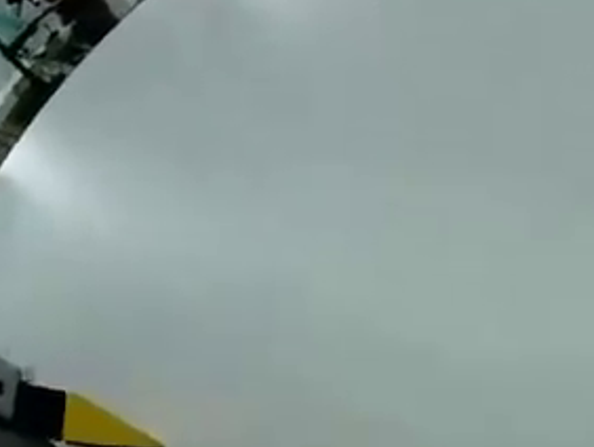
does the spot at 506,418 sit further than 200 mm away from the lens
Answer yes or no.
no
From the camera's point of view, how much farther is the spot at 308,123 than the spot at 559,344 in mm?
~139 mm
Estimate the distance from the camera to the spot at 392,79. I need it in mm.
~258 mm
